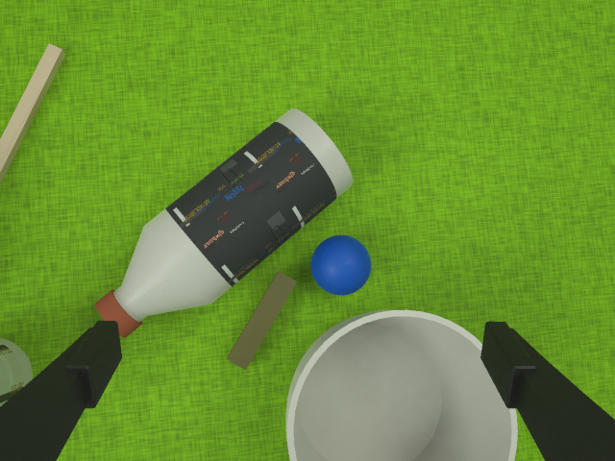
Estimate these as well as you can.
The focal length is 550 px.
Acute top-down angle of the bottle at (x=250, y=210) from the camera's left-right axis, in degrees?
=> 41
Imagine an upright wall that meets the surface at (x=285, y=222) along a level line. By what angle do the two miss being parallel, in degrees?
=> 40
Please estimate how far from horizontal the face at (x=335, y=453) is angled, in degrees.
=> 0
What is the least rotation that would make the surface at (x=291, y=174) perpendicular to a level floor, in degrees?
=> 81
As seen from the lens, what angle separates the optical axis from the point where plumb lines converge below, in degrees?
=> 9
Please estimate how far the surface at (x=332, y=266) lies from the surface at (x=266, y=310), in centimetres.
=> 5.8
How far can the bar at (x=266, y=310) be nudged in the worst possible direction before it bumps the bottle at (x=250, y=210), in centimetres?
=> 1.5
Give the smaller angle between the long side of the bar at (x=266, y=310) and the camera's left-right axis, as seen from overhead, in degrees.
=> 60
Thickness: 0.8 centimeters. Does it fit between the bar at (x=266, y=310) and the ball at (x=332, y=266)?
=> Yes
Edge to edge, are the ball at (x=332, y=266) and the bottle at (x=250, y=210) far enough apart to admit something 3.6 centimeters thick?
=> No
